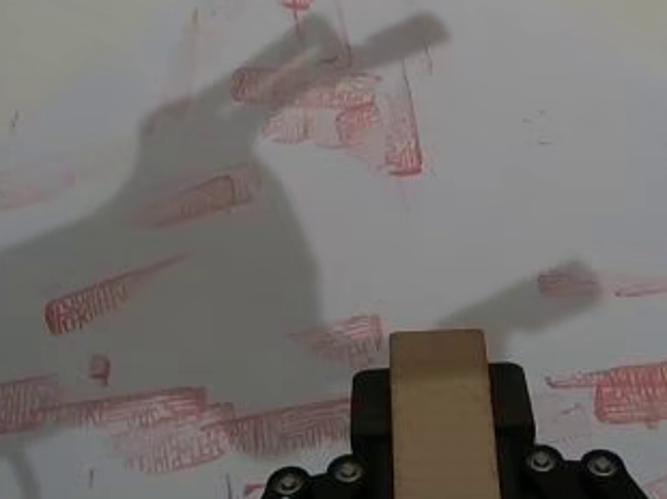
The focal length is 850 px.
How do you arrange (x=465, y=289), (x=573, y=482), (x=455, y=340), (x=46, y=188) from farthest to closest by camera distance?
1. (x=46, y=188)
2. (x=465, y=289)
3. (x=455, y=340)
4. (x=573, y=482)

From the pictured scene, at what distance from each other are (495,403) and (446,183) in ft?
0.246

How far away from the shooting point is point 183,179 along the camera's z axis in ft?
0.776

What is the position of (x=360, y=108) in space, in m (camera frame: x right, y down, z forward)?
(0.008, -0.039, 0.232)

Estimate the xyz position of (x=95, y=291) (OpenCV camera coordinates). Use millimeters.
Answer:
(-61, 10, 228)

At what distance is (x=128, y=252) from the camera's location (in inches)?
9.11

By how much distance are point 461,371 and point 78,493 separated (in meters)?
0.099

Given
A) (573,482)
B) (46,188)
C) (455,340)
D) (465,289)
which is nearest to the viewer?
(573,482)

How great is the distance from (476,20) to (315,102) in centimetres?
5.1

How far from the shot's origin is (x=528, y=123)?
217mm

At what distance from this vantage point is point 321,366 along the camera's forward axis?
203 millimetres

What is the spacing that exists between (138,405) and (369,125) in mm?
92

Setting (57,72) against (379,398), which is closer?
(379,398)

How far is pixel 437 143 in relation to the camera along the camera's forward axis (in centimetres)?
22.1

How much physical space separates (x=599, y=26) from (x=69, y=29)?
0.163 m

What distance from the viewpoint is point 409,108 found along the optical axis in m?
0.228

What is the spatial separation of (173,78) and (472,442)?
15.1 cm

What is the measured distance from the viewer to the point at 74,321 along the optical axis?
0.226m

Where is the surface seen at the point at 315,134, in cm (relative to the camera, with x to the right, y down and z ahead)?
(-0.5, -3.2, 23.2)

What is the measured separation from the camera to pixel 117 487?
0.664ft

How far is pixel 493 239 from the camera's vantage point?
20.6 cm

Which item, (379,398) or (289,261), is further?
(289,261)

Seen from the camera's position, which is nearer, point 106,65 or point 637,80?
point 637,80
